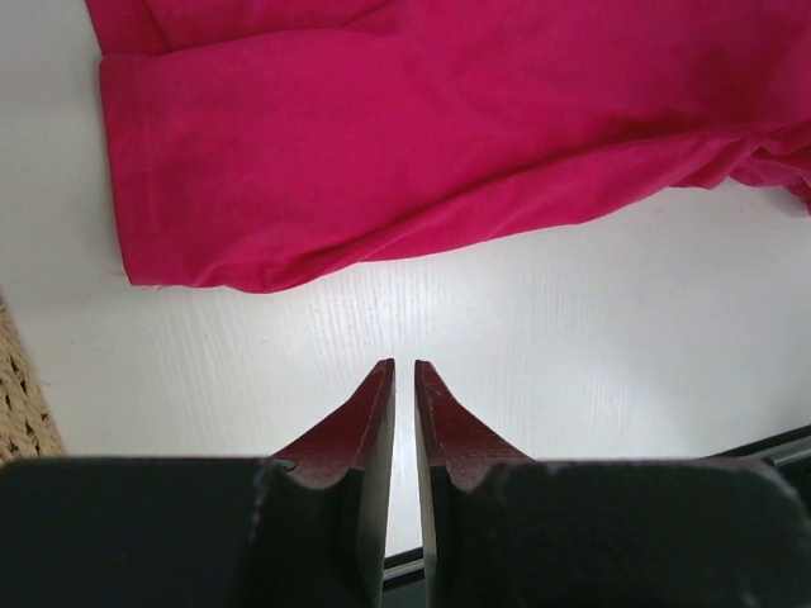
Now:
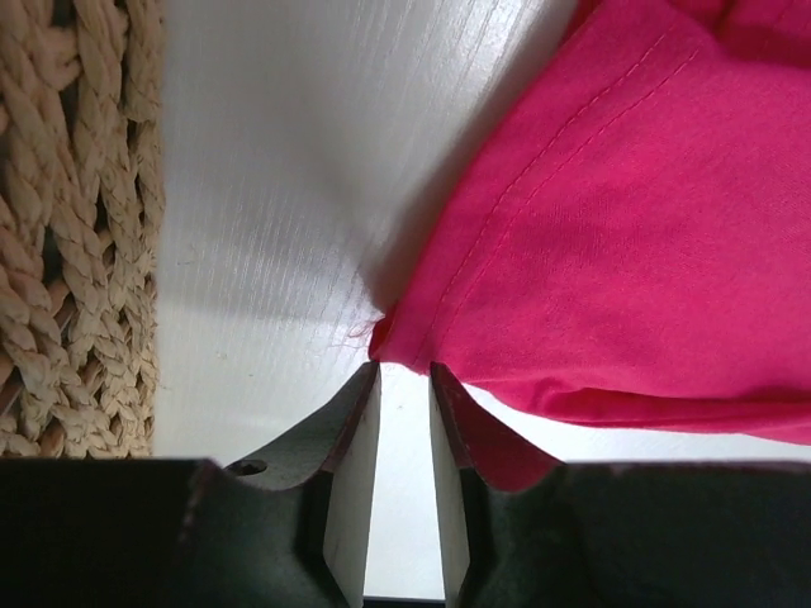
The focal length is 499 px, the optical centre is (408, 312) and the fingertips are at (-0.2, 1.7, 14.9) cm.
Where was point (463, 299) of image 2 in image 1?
[157, 223]
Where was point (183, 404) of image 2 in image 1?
[68, 395]
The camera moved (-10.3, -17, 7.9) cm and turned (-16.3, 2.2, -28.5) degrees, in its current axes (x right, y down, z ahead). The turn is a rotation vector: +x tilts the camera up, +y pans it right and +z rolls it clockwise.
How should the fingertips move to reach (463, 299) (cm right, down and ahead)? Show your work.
Same point in image 1: (157, 223)
Lens distortion: small
With the camera's turn undone = (157, 223) rotated by (16.3, -2.2, 28.5) degrees = (220, -72)
Parallax in y = -72 - 299 = -371 px
Pixels from centre = -72 - 312 = -384 px
Depth = (focal length * move down - pixels from centre * move ahead) / parallax = (499 * (-17) - (-384) * 7.9) / (-371) = (-8483 - (-3033.6)) / (-371) = -5449.4 / (-371) = 14.7 cm
Right of the camera = (x - centre x) * depth / focal length = (463 - 408) * 14.7 / 499 = 1.6 cm
Down from the camera = (y - centre y) * depth / focal length = (299 - 312) * 14.7 / 499 = -0.4 cm
From the fingertips = (right, down, depth) - fingertips = (1.6, -0.4, 14.7) - (-0.2, 1.7, 14.9) = (1.8, -2.1, -0.2) cm
Would the fingertips close on that exact spot? maybe
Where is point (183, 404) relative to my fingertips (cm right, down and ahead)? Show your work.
Same point in image 1: (68, 395)
Lens distortion: small
With the camera's turn undone = (68, 395) rotated by (16.3, -2.2, 28.5) degrees = (62, 68)
Parallax in y = 68 - 404 = -336 px
Pixels from centre = 68 - 312 = -244 px
Depth = (focal length * move down - pixels from centre * move ahead) / parallax = (499 * (-17) - (-244) * 7.9) / (-336) = (-8483 - (-1927.6)) / (-336) = -6555.4 / (-336) = 19.5 cm
Right of the camera ≈ -8.9 cm
Down from the camera ≈ 3.7 cm
From the fingertips = (right, down, depth) - fingertips = (-8.9, 3.7, 19.5) - (-0.2, 1.7, 14.9) = (-8.7, 2.0, 4.6) cm
Would the fingertips close on that exact spot? no
